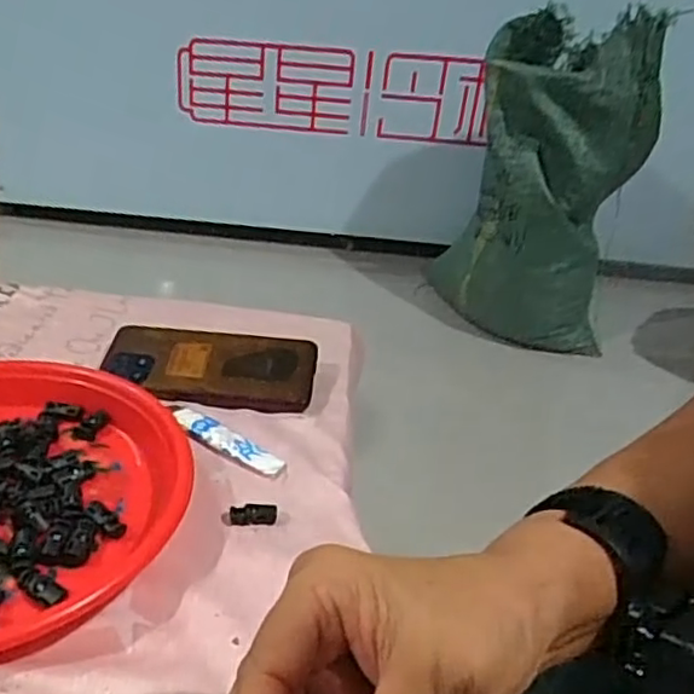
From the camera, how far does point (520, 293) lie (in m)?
1.699

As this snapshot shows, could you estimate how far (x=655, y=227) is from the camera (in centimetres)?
203.1

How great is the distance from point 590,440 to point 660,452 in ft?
4.837

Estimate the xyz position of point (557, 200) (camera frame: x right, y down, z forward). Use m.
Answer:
(0.423, -0.294, 1.580)

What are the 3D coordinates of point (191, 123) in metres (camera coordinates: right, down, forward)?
(-0.424, -0.602, 2.027)

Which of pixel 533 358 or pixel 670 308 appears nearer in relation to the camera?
pixel 533 358

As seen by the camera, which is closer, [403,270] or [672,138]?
[672,138]

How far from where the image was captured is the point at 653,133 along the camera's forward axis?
1528 mm

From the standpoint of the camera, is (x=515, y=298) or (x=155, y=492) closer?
(x=155, y=492)

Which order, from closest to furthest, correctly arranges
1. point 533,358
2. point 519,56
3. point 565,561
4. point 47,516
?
point 565,561 < point 47,516 < point 519,56 < point 533,358

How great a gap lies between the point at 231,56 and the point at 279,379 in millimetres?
1605

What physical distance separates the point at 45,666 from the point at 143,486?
131mm

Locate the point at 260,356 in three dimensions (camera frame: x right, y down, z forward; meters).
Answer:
(-0.069, 0.008, 0.582)

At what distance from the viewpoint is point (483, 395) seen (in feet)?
5.692

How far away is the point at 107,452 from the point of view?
479 mm

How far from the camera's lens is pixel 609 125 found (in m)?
1.536

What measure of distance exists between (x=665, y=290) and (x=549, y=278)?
65.8cm

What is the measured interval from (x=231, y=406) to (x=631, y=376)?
4.840ft

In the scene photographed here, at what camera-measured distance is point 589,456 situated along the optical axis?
1.743 m

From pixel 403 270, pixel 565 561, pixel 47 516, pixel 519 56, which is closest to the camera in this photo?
pixel 565 561

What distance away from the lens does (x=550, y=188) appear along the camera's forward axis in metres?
1.581

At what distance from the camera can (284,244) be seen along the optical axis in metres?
2.216

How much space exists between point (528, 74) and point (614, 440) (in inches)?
32.48
